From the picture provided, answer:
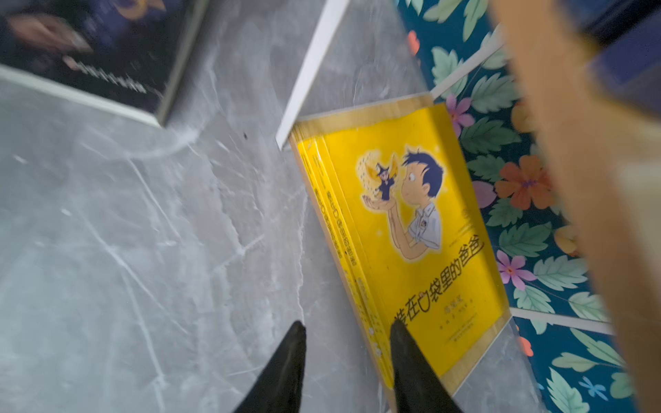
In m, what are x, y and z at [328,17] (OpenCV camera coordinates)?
(-0.008, -0.080, 0.109)

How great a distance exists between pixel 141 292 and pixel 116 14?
0.625 feet

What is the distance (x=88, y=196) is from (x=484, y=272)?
1.105 feet

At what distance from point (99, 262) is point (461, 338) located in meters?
0.292

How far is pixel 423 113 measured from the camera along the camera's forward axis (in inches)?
8.84

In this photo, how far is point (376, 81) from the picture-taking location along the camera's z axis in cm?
30.9

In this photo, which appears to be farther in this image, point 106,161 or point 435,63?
point 435,63

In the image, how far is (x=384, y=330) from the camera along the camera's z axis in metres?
0.185

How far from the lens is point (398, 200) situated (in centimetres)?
20.8

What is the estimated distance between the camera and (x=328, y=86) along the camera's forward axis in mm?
272

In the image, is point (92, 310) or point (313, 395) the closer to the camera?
point (92, 310)

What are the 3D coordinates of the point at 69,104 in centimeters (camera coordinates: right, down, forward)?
(-19.6, -6.3, 16.5)

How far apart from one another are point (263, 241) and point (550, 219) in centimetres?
35.9

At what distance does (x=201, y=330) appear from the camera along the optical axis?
7.04 inches

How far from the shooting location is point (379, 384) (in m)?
0.064

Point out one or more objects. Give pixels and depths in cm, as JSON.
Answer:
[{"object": "yellow books", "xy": [411, 232], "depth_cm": 21.0}]

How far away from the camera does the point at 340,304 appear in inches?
9.30

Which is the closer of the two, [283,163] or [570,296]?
[283,163]
